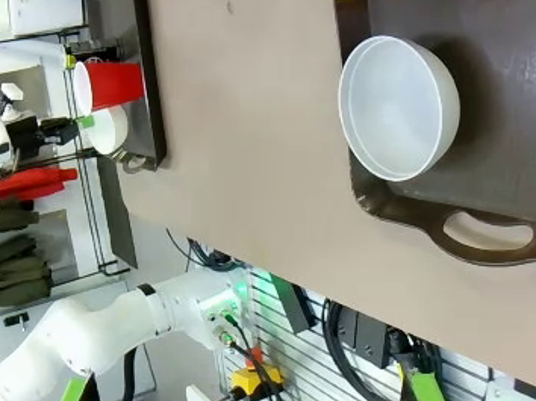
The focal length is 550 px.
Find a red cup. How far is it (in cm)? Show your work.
Position in the image: (103, 83)
Edges: (106, 62), (111, 106)
Apparent size = √((111 − 106)² + (106 − 62)²) = 44 px
Real size ≈ 7.8 cm
Distance from the camera = focal length × real size / apparent size = 550 × 7.8 / 44 = 97.5 cm
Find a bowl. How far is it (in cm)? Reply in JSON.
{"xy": [395, 94], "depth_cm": 45.1}
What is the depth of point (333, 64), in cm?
52.5
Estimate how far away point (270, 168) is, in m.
0.68
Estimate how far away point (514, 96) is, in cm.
35.9
